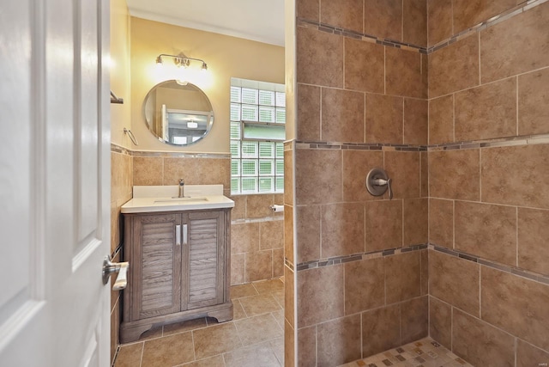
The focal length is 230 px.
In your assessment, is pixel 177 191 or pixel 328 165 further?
pixel 177 191

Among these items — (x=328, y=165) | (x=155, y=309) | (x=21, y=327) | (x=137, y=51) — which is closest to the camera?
(x=21, y=327)

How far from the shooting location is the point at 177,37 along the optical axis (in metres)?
2.36

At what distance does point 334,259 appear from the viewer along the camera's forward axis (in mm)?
1279

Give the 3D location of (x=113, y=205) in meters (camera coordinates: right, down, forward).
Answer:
(-1.04, 0.14, 1.51)

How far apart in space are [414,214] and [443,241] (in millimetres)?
224

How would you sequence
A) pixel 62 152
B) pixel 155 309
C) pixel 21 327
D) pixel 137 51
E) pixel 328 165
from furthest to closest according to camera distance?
1. pixel 137 51
2. pixel 155 309
3. pixel 328 165
4. pixel 62 152
5. pixel 21 327

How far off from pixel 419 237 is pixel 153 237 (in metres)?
1.86

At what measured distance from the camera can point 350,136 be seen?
1308mm

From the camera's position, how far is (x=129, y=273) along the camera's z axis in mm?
1696

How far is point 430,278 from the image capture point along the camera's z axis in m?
1.51

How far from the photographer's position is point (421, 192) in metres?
1.50

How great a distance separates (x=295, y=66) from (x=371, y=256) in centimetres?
113

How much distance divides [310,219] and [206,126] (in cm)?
174

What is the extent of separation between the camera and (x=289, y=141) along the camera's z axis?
4.01ft

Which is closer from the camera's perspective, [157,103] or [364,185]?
[364,185]

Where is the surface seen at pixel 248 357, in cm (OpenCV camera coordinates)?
(-18, 117, 157)

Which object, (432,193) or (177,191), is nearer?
(432,193)

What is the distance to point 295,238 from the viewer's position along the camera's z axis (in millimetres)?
1198

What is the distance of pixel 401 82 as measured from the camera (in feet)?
4.68

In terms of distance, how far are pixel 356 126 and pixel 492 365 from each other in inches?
56.0

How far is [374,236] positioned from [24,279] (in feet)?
4.63

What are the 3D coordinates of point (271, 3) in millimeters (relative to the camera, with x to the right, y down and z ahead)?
(-27, -1604, 2086)
